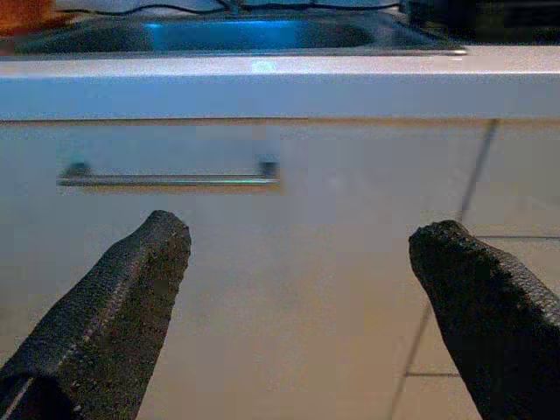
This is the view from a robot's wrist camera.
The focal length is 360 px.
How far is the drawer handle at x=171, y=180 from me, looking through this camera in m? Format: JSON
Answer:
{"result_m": 0.330}
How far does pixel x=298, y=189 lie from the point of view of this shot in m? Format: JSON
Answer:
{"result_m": 0.345}
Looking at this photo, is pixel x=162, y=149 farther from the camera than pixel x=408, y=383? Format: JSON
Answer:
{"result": false}
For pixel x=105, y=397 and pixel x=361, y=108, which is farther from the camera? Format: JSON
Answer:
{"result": "pixel x=361, y=108"}
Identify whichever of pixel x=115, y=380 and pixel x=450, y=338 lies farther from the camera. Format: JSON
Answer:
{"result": "pixel x=450, y=338"}
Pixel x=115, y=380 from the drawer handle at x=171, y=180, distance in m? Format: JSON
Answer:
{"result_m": 0.282}
